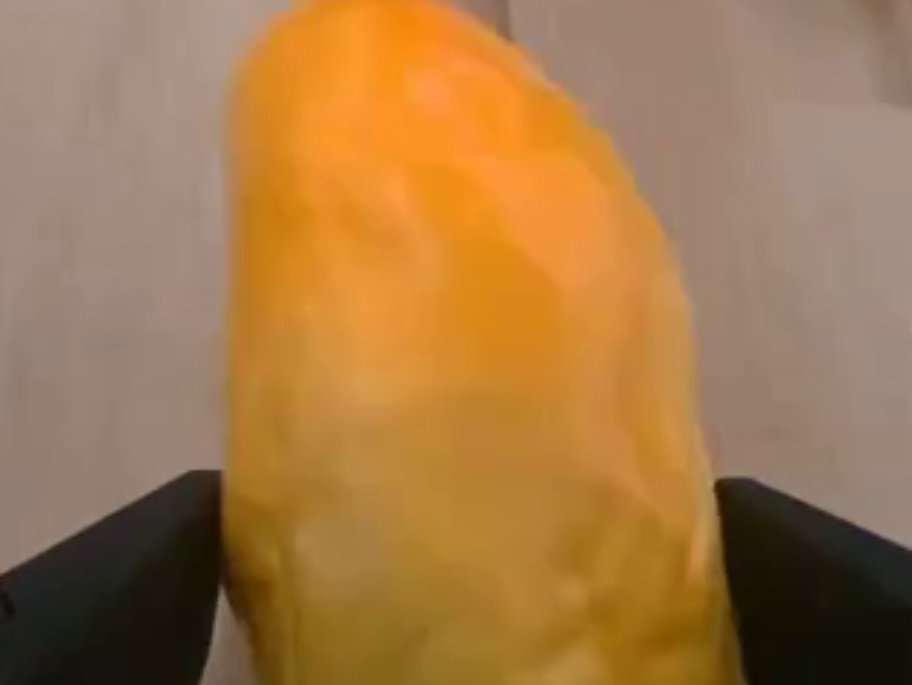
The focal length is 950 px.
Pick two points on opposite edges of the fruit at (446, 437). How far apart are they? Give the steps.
Real size ≈ 5.0 cm
Edges: (225, 471), (695, 399)
Size in the image = sqrt((695 - 225)^2 + (471 - 399)^2) = 475 px
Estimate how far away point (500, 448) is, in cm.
9.0
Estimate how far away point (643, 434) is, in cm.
9.5
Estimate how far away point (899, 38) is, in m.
0.181
